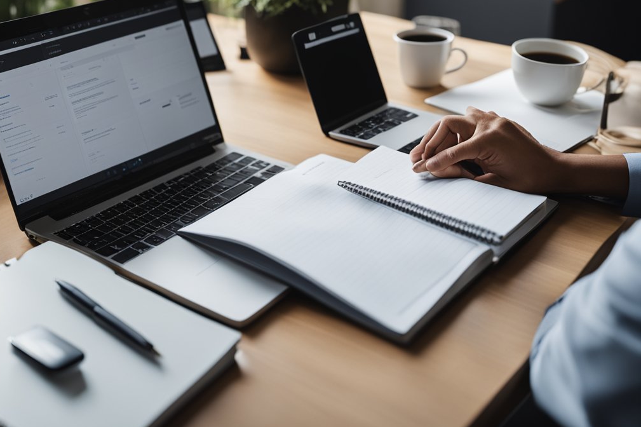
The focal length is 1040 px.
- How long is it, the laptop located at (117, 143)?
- 39.0 cm
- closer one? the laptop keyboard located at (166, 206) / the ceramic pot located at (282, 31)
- the laptop keyboard
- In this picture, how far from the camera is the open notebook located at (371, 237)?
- 97.8 cm
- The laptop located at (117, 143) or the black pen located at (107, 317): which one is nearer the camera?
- the black pen
